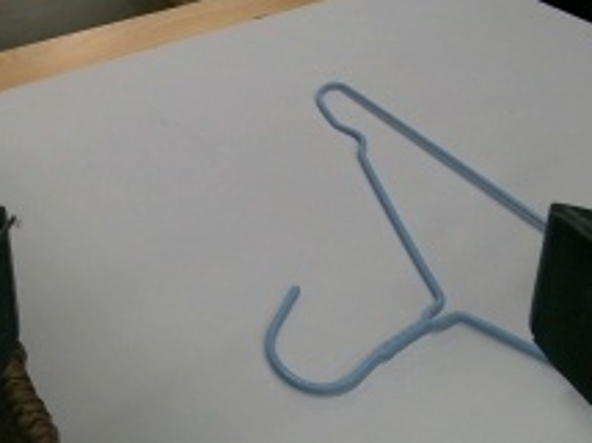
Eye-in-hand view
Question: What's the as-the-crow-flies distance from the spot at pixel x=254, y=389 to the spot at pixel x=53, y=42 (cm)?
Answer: Somewhere around 38.4 centimeters.

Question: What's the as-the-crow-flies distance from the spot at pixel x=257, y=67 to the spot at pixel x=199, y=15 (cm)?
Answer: Somewhere around 13.5 centimeters.

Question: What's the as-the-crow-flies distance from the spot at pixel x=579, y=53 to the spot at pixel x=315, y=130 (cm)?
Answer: Somewhere around 28.4 centimeters.

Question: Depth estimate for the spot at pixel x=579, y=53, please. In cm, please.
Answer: Around 56.0 centimeters.

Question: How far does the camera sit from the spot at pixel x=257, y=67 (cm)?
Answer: Around 47.9 centimeters.

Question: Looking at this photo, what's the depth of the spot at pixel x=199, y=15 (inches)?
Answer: Depth: 22.5 inches.

